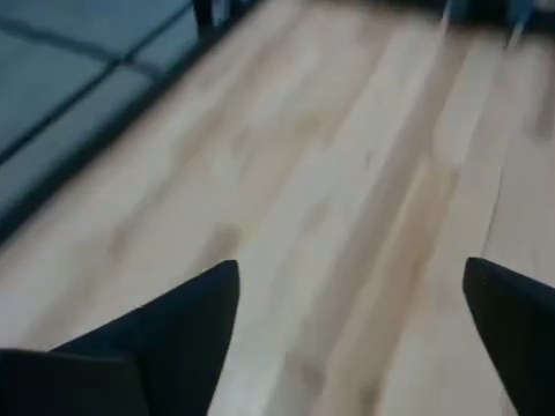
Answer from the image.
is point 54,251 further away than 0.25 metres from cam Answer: Yep.
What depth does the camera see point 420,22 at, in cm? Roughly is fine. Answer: 58
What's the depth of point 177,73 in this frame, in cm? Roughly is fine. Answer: 55
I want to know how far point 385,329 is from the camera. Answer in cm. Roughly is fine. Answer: 31
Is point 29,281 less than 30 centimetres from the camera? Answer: Nope.
